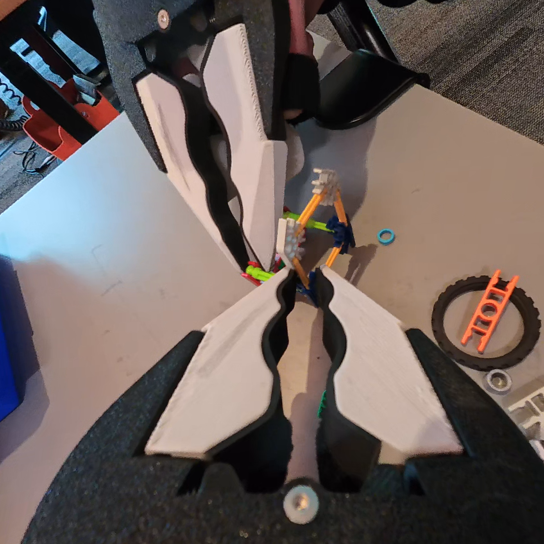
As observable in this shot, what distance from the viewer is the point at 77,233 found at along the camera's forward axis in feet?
0.977

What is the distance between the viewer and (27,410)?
0.229 metres

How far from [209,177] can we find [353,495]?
0.493 feet

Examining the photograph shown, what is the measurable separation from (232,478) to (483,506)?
0.045 m

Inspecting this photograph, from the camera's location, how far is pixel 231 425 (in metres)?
0.066

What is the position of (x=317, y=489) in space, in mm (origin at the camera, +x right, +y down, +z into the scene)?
(22, 100, 132)

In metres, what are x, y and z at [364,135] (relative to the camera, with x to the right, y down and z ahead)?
(0.066, -0.092, 0.219)

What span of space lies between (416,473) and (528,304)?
0.118 meters

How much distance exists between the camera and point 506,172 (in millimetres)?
166

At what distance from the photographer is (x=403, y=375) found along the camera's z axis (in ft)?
0.241

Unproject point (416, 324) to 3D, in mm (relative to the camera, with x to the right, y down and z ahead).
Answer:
(74, 28, 150)

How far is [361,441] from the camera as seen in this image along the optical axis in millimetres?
62

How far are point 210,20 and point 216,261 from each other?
125 mm

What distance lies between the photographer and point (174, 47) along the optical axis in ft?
0.526

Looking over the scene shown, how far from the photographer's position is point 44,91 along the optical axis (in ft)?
3.969

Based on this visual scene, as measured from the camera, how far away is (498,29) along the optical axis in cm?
114.9
